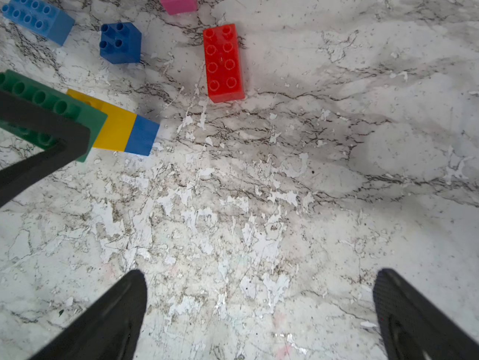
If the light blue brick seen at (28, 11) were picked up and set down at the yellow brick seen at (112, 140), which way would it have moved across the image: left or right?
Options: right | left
right

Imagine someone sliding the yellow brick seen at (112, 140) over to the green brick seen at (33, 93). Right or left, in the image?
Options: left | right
left

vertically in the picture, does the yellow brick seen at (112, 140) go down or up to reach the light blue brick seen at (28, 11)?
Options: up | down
up

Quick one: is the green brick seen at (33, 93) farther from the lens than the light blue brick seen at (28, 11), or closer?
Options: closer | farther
closer

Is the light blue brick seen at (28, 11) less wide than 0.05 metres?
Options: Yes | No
Yes

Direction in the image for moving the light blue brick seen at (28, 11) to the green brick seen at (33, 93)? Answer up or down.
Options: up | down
down

